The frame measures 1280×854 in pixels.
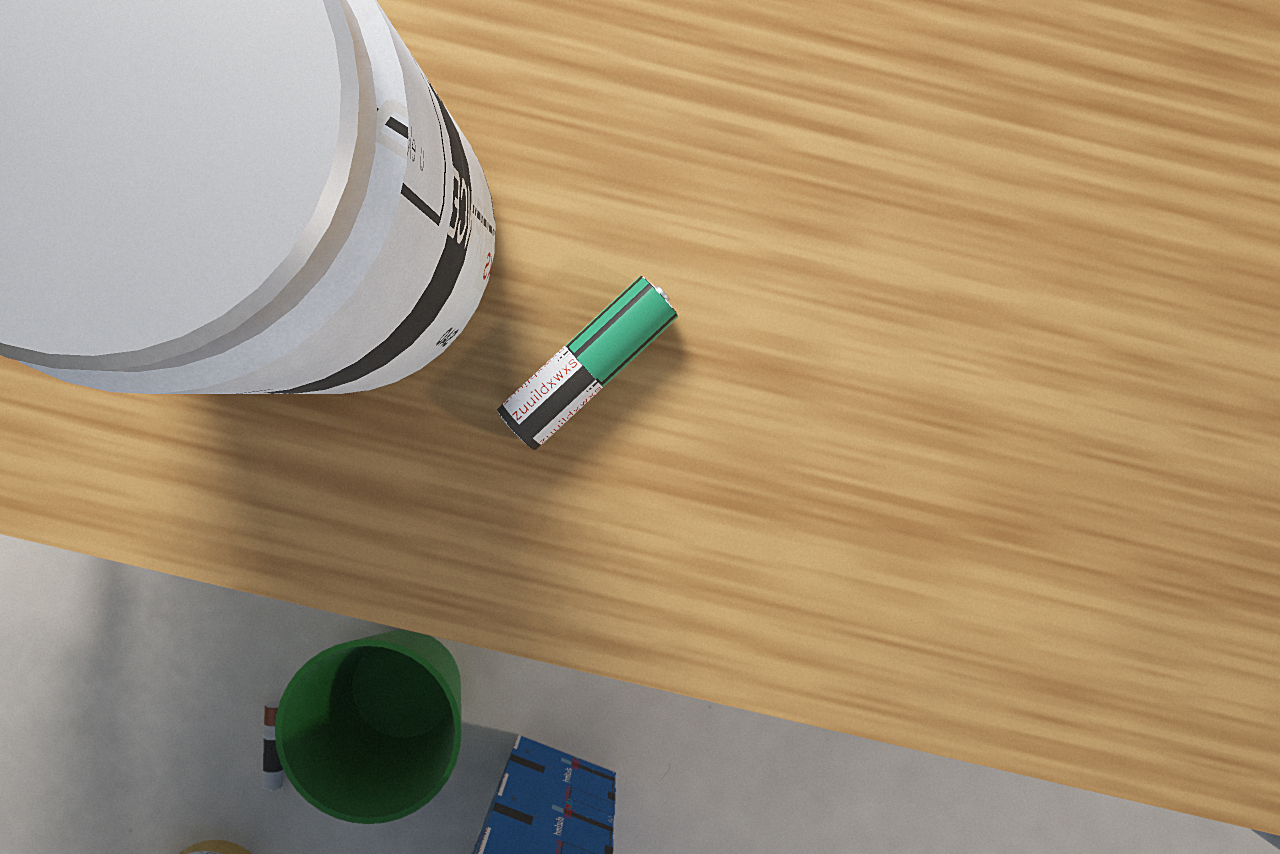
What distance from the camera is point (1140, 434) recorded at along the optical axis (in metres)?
0.29

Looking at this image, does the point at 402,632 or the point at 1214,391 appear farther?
the point at 402,632

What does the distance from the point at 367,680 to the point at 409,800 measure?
8.9 cm

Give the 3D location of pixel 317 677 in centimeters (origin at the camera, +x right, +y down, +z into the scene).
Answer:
(-15.6, 12.1, 54.5)

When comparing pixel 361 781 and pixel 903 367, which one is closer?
pixel 903 367

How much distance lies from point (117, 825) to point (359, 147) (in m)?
0.57

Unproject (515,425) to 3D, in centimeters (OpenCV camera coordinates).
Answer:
(-3.1, 0.0, 27.8)

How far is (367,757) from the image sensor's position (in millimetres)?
573

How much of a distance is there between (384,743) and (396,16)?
412 mm

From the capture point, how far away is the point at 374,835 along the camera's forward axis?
23.86 inches

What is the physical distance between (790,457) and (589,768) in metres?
0.35

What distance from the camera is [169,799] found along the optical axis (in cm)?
60.5

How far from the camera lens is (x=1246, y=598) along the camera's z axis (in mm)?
295

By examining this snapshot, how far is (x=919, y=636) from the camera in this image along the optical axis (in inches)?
11.61

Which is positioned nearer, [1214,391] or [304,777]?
[1214,391]

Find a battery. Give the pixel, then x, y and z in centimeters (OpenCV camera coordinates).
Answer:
(588, 362), at (-1.3, -1.6, 27.8)

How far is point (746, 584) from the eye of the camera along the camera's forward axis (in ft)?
0.96

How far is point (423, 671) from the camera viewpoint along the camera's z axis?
1.967ft
